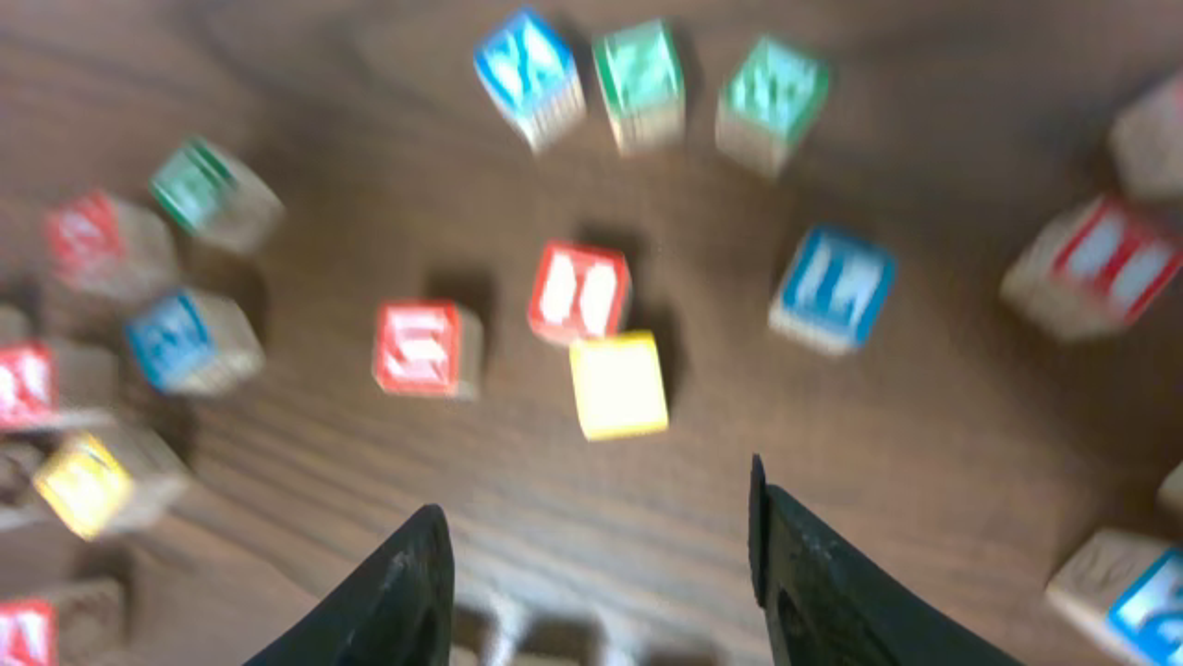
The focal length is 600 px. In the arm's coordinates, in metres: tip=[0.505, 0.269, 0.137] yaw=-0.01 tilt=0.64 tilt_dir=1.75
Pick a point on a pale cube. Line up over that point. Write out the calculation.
Pale cube: at (211, 193)
Where the gripper would land: (637, 493)
Error right in the picture ≈ -0.170 m
Error up in the picture ≈ 0.118 m
Picture right, in the arm's axes = (cos(yaw), sin(yaw)) = (cos(-0.01), sin(-0.01)) = (1.000, -0.010)
Picture up, in the arm's axes = (-sin(yaw), cos(yaw)) = (0.010, 1.000)
Move = error right × picture right + error up × picture up = -0.170 × (1.000, -0.010) + 0.118 × (0.010, 1.000) = (-0.169, 0.120) m
New position = tip + move = (0.505, 0.269) + (-0.169, 0.120) = (0.336, 0.389) m
Distance to move = √((-0.169)² + 0.120²) = 0.207 m
Lined up before the move (within 0.02 m)? 0.207 ≥ 0.02, so no
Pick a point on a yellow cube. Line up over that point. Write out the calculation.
Yellow cube: at (614, 361)
Where the gripper would land: (637, 493)
Error right in the picture ≈ -0.005 m
Error up in the picture ≈ 0.047 m
Picture right, in the arm's axes = (cos(yaw), sin(yaw)) = (cos(-0.01), sin(-0.01)) = (1.000, -0.010)
Picture up, in the arm's axes = (-sin(yaw), cos(yaw)) = (0.010, 1.000)
Move = error right × picture right + error up × picture up = -0.005 × (1.000, -0.010) + 0.047 × (0.010, 1.000) = (-0.005, 0.047) m
New position = tip + move = (0.505, 0.269) + (-0.005, 0.047) = (0.500, 0.316) m
Distance to move = √((-0.005)² + 0.047²) = 0.047 m
Lined up before the move (within 0.02 m)? 0.047 ≥ 0.02, so no
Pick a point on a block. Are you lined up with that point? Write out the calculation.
Block: at (524, 58)
Where the gripper would land: (637, 493)
Error right in the picture ≈ -0.040 m
Error up in the picture ≈ 0.165 m
Picture right, in the arm's axes = (cos(yaw), sin(yaw)) = (cos(-0.01), sin(-0.01)) = (1.000, -0.010)
Picture up, in the arm's axes = (-sin(yaw), cos(yaw)) = (0.010, 1.000)
Move = error right × picture right + error up × picture up = -0.040 × (1.000, -0.010) + 0.165 × (0.010, 1.000) = (-0.038, 0.165) m
New position = tip + move = (0.505, 0.269) + (-0.038, 0.165) = (0.467, 0.434) m
Distance to move = √((-0.038)² + 0.165²) = 0.169 m
Lined up (within 0.02 m)? 0.169 ≥ 0.02, so no
